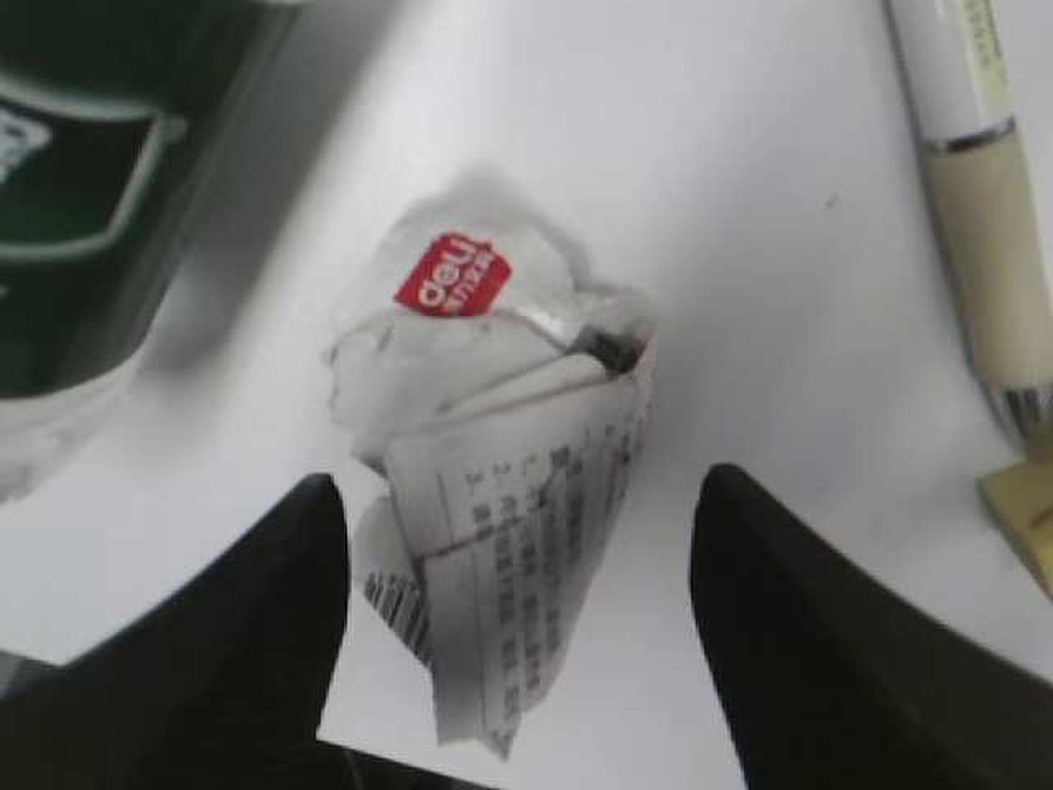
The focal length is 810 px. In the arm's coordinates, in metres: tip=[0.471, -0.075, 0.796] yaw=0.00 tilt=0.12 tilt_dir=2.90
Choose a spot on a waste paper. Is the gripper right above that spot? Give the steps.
Waste paper: pixel (494, 478)
Where the gripper would land: (522, 534)
Error right in the picture ≈ -0.003 m
Error up in the picture ≈ 0.014 m
Picture right, in the arm's axes = (cos(yaw), sin(yaw)) = (cos(0.00), sin(0.00)) = (1.000, 0.000)
Picture up, in the arm's axes = (-sin(yaw), cos(yaw)) = (0.000, 1.000)
Move = error right × picture right + error up × picture up = -0.003 × (1.000, 0.000) + 0.014 × (0.000, 1.000) = (-0.003, 0.014) m
New position = tip + move = (0.471, -0.075) + (-0.003, 0.014) = (0.468, -0.061) m
Length of the move = √((-0.003)² + 0.014²) = 0.014 m
Lined up (within 0.02 m)? 0.014 < 0.02, so yes
